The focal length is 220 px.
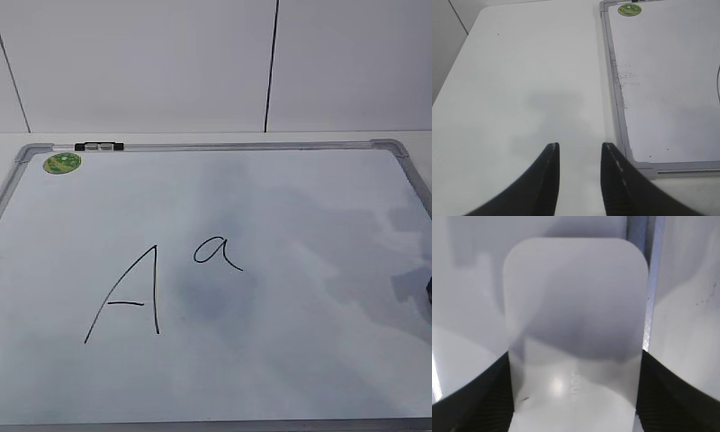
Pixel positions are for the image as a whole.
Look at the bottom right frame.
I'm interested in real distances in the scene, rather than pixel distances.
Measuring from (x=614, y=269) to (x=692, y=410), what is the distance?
0.188ft

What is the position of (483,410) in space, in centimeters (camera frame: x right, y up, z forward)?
(-3.1, -3.2, 7.5)

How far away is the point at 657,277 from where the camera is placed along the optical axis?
5.20 inches

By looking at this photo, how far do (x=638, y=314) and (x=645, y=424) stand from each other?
4.8cm

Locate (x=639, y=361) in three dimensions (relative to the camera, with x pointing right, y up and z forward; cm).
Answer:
(2.8, -2.1, 10.2)

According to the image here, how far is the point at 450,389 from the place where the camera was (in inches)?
6.23

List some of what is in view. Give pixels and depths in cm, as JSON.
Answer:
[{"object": "eraser", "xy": [576, 305], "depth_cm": 9.5}]

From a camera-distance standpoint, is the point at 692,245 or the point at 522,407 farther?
the point at 692,245

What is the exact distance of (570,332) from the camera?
0.10 metres

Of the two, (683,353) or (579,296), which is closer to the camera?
(579,296)

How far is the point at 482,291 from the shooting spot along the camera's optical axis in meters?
0.14

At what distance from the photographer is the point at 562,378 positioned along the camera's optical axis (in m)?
0.10

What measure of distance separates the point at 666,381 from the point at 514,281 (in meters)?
0.07

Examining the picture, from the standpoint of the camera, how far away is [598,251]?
0.09 meters

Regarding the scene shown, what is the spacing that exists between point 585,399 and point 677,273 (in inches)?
3.74

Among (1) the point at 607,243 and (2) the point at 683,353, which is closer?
(1) the point at 607,243

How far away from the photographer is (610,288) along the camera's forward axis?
94 millimetres

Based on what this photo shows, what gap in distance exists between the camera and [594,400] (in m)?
0.11
